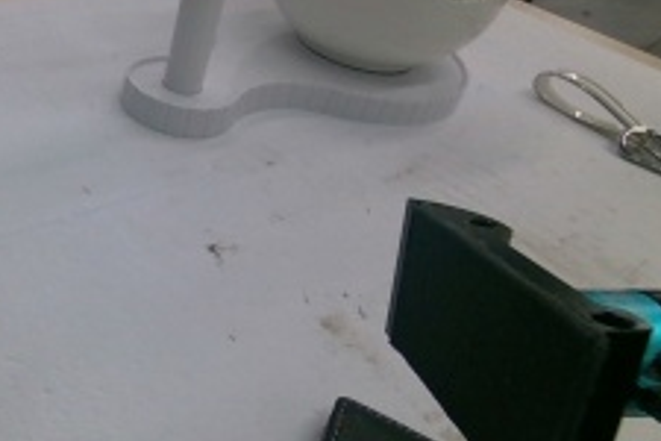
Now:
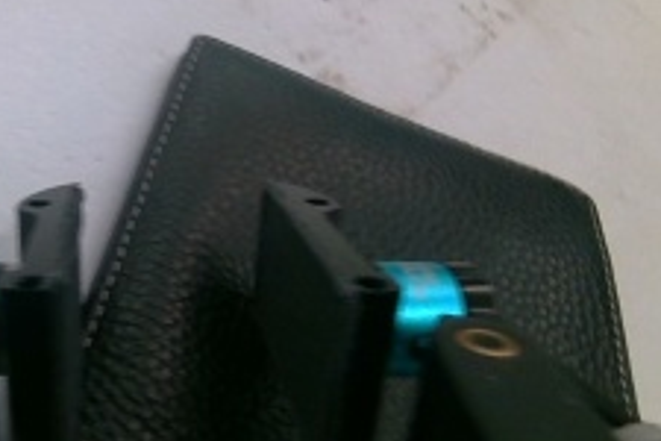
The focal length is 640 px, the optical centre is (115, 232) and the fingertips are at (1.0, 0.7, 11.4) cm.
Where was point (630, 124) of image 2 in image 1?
out of view
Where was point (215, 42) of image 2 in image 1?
[355, 403]
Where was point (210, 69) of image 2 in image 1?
[353, 427]
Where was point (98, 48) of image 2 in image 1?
[266, 405]
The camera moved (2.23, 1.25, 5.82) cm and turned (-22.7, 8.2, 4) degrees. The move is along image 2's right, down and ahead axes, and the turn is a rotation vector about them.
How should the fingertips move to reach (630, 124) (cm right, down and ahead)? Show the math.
Match in image 1: out of view, so can't triangulate
Estimated depth ≈ 18.1 cm
Right of the camera = (x - centre x) · depth / focal length = (630 - 115) · 18.1 / 640 = 14.6 cm
Down from the camera = (y - centre y) · depth / focal length = (124 - 232) · 18.1 / 640 = -3.1 cm
Offset = (right, down, depth) - fingertips = (14.6, -3.1, 18.1) - (1.0, 0.7, 11.4) = (13.6, -3.8, 6.7) cm
Between the fingers? no
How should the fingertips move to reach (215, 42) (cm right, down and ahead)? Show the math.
Match in image 1: (355, 403)
Lens distortion: small
Corrected for the turn = (355, 403) rotated by (22.7, -8.2, -4) degrees = (253, 130)
Disparity in y = 130 - 42 = 88 px
Pixels from centre = 130 - 232 = -102 px
Depth = (focal length · move down - pixels from centre · move ahead) / disparity = (640 · 1.25 - (-102) · 5.82) / 88 = (800 - (-593.64)) / 88 = 1393.64 / 88 = 15.8 cm
Right of the camera = (x - centre x) · depth / focal length = (215 - 115) · 15.8 / 640 = 2.5 cm
Down from the camera = (y - centre y) · depth / focal length = (42 - 232) · 15.8 / 640 = -4.7 cm
Offset = (right, down, depth) - fingertips = (2.5, -4.7, 15.8) - (1.0, 0.7, 11.4) = (1.5, -5.4, 4.4) cm
Between the fingers? no
